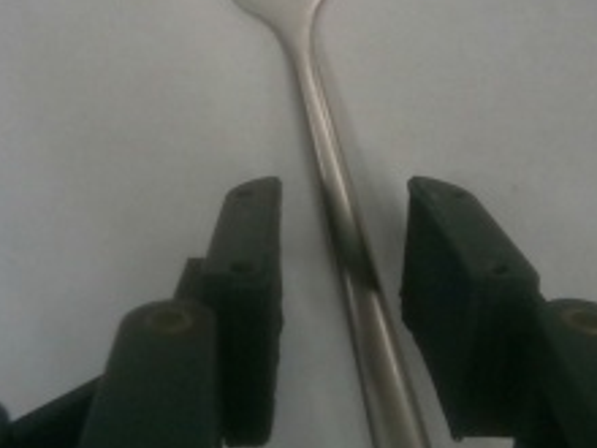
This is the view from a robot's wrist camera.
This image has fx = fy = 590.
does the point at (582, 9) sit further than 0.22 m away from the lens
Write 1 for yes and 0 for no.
0
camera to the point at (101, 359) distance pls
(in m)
0.126 m.
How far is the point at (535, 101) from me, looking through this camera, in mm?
116 mm.
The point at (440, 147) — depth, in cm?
11.8 cm.
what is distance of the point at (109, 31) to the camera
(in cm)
11.7 cm.
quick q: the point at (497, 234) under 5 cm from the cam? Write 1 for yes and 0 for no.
0
